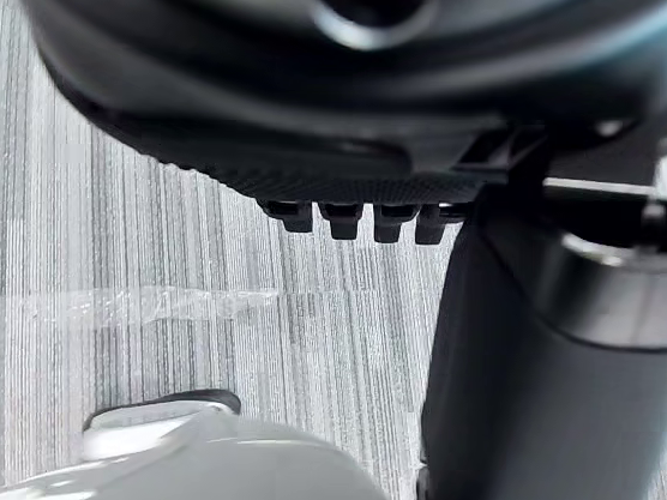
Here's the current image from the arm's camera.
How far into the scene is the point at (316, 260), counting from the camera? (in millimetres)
637 millimetres

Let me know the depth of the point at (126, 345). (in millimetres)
546 millimetres

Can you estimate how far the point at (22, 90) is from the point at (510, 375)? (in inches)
30.4 inches

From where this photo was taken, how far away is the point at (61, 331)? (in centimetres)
53.4 centimetres

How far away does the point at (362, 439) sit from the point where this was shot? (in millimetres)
591 millimetres

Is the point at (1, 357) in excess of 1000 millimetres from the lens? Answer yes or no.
no

